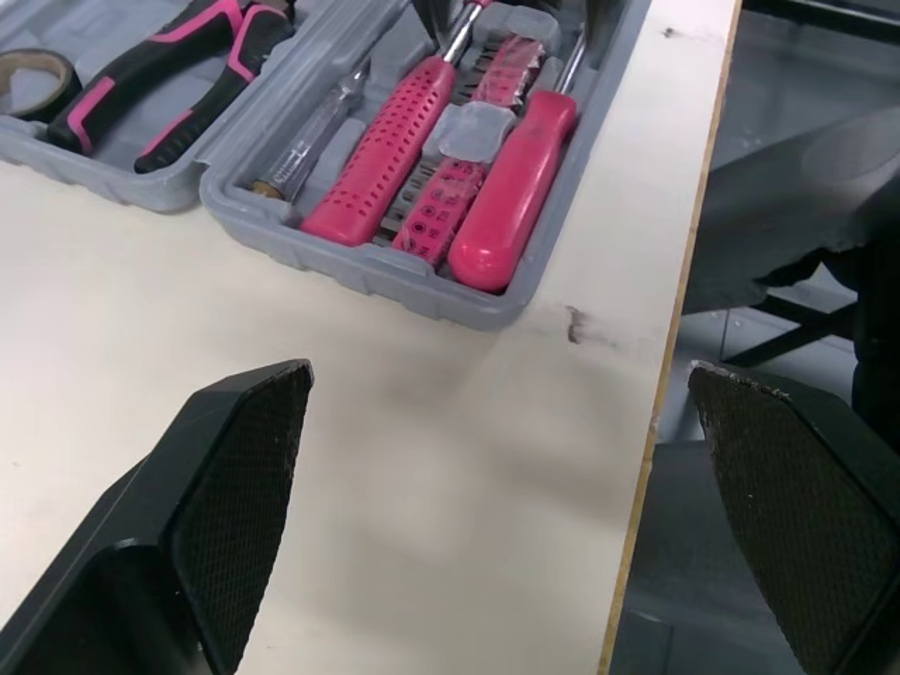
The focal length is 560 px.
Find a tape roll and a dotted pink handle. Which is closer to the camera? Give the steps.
Tape roll: pixel (35, 59), depth ≈ 23.1 cm
Dotted pink handle: pixel (348, 217), depth ≈ 19.0 cm
Depths: 19.0 < 23.1
Closer to the camera: dotted pink handle
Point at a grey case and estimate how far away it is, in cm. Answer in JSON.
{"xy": [92, 31], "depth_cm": 24.4}
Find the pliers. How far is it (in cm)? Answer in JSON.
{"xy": [207, 27], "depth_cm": 23.7}
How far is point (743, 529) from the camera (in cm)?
8.4
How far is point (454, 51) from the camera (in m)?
0.240
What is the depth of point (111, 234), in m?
0.199
